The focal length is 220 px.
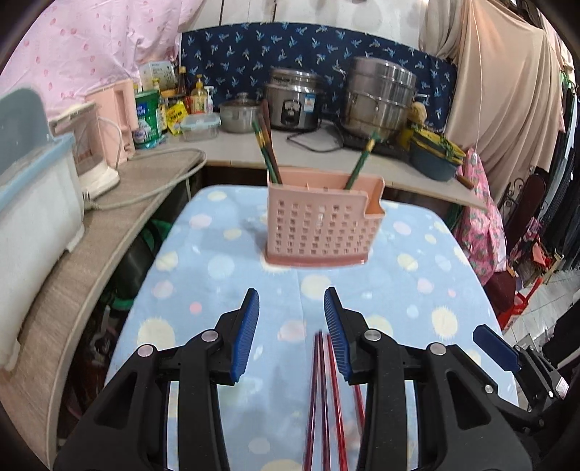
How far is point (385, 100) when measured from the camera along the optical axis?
615mm

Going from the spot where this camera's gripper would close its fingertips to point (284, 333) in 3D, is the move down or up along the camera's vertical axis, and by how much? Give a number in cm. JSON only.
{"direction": "down", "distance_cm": 9.9}

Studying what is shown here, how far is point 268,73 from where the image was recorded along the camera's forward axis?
88.0 centimetres

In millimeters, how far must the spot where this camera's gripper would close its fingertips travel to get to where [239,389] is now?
183

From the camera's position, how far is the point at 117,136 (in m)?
0.43

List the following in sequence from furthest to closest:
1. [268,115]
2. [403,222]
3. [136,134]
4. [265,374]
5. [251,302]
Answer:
1. [136,134]
2. [403,222]
3. [268,115]
4. [265,374]
5. [251,302]

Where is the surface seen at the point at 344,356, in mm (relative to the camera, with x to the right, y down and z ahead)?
(20, 46, 74)

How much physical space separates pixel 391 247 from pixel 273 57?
3.278 feet

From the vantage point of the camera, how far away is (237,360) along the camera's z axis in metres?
0.07

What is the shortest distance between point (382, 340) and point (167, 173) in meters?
0.53

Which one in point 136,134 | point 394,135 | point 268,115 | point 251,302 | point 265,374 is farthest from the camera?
point 394,135

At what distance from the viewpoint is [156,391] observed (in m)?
0.05

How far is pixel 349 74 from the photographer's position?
646 millimetres

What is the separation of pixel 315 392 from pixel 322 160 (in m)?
0.60

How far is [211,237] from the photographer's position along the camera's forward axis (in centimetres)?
40.2

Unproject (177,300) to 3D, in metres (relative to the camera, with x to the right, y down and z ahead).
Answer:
(-0.172, 0.098, 0.295)

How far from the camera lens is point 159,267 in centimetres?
33.5

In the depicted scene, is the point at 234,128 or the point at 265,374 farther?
the point at 234,128

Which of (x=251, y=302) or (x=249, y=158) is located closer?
(x=251, y=302)

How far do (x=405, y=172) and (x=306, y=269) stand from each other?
577 mm

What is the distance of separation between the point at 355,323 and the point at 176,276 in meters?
0.32

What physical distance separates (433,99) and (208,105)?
110.2 cm

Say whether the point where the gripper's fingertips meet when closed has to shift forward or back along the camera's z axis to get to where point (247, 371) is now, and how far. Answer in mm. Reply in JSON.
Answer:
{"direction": "forward", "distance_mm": 104}

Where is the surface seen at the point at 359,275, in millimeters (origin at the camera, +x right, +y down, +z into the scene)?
(119, 69, 368)

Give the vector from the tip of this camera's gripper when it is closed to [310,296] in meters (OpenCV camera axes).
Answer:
(0.030, 0.058, 0.199)

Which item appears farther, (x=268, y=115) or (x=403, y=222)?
(x=403, y=222)

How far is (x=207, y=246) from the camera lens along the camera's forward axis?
1.259ft
